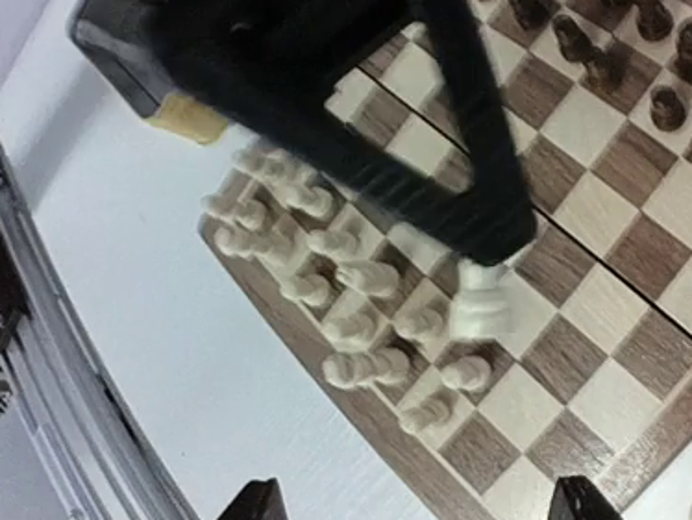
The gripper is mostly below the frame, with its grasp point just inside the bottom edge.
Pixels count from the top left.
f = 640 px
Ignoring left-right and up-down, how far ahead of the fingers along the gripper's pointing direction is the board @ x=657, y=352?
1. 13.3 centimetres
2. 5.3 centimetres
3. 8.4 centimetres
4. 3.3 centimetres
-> 1. 13.3 centimetres
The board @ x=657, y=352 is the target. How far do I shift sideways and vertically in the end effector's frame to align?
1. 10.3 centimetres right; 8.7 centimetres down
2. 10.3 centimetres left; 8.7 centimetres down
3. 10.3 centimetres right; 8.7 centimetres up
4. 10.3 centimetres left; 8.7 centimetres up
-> 1. 10.3 centimetres right; 8.7 centimetres down
